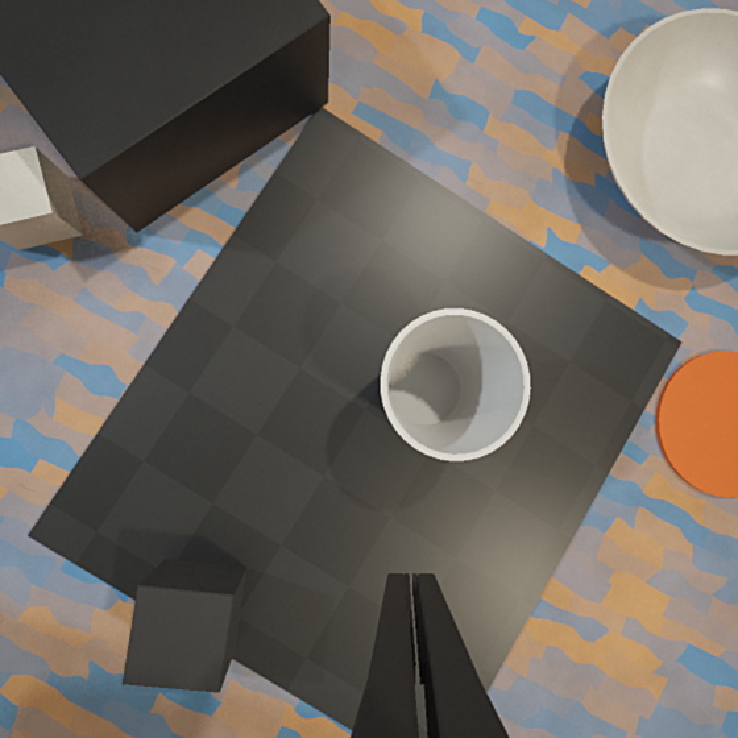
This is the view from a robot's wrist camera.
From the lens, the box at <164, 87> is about 26.6 centimeters away.
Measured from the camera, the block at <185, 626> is 27.9 centimeters away.
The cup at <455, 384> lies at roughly 34.7 centimeters from the camera.
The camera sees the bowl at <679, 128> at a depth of 37.6 centimeters.
